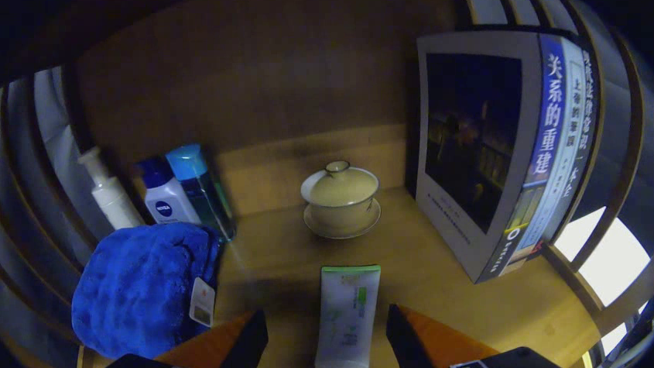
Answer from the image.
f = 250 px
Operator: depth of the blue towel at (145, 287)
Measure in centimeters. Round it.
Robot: It's roughly 16 centimeters from the lens.
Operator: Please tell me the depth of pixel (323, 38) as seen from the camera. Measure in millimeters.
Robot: The depth is 239 millimeters.
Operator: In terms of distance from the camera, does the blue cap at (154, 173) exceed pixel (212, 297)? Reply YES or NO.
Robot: YES.
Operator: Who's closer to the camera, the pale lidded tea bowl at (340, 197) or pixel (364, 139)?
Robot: The pale lidded tea bowl at (340, 197) is in front.
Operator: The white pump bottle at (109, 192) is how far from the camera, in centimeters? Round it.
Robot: It's about 24 centimeters away.
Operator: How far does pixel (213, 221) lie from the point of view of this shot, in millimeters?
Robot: Estimated at 271 millimeters.
